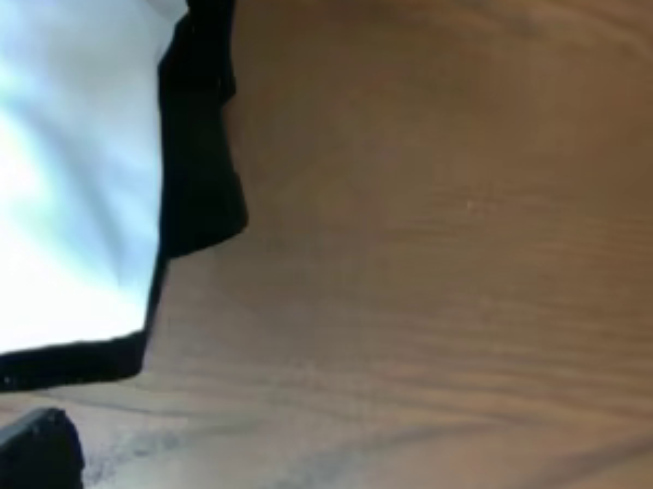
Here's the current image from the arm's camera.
Between the surface at (459, 444) and the surface at (9, 466), the more distant from the lens is the surface at (459, 444).
The surface at (496, 319) lies at roughly 13 inches from the camera.
Looking through the camera, the surface at (306, 359) is about 12 inches away.
The distance between the lens and the surface at (239, 348) is 12 inches.
Relative to the camera, the surface at (630, 138) sits at a depth of 13 inches.
From where the picture was taken, the surface at (226, 383) is about 12 inches away.
Going straight from the surface at (306, 359) to the surface at (9, 466) covers 9 inches.
